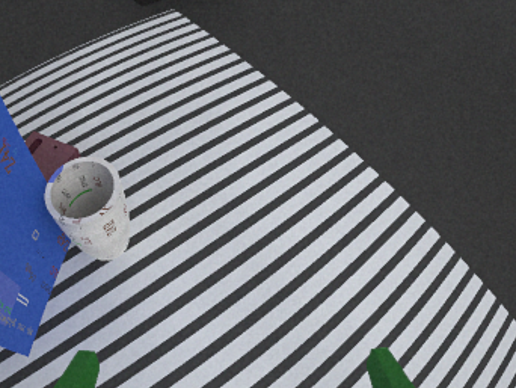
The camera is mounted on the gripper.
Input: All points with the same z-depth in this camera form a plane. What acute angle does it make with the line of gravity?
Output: 57 degrees
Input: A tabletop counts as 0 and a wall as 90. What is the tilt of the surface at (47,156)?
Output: 1 degree
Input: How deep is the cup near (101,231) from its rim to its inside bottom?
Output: 3.1 inches
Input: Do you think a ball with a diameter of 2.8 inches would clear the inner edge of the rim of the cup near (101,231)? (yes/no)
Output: no
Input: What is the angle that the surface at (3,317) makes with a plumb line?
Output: 0 degrees
